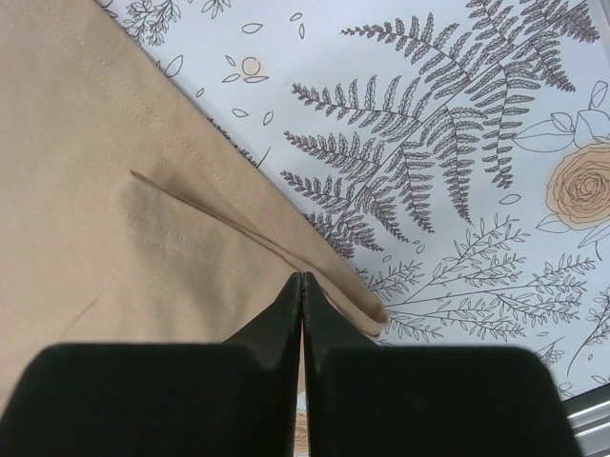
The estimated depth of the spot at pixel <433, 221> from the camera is 18 cm.
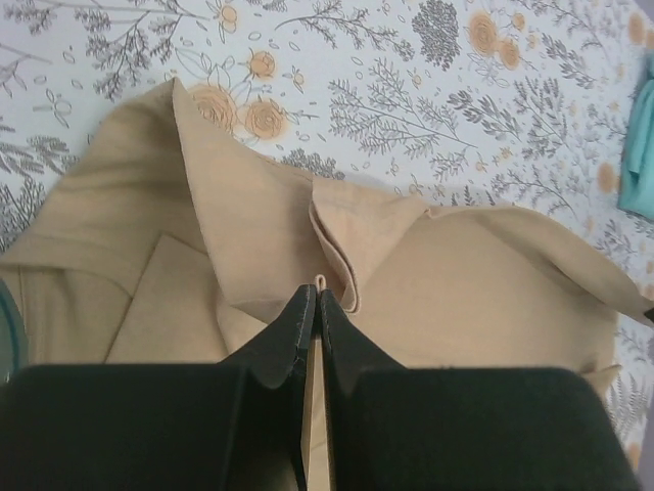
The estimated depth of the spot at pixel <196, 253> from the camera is 27 cm.
